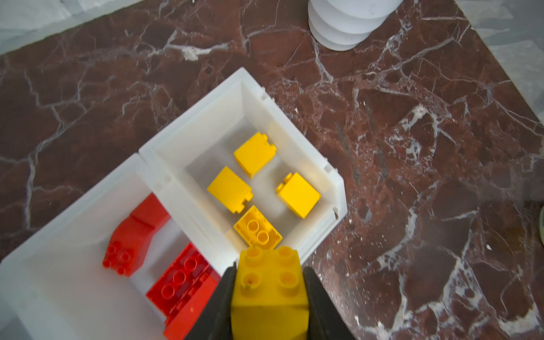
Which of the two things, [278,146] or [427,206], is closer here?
[278,146]

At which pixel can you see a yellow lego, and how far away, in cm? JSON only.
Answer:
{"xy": [269, 291], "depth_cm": 7.8}

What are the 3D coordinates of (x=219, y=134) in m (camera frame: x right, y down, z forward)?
(-0.064, -0.040, 0.240)

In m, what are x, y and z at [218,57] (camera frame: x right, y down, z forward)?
(-0.074, -0.148, 0.272)

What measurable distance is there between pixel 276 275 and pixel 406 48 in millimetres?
378

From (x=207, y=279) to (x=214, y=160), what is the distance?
0.126m

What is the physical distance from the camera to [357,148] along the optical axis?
0.269 m

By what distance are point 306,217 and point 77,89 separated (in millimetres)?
330

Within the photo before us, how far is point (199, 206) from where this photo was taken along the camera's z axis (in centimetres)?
16.3

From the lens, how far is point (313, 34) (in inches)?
11.28

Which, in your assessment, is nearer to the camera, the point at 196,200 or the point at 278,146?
the point at 196,200

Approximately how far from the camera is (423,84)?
296 millimetres

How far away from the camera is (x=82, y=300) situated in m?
0.160

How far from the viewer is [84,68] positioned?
9.94 inches

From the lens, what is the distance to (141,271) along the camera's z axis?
0.218 m

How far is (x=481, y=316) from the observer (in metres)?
0.247

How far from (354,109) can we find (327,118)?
4.4cm

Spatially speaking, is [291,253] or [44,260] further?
[44,260]
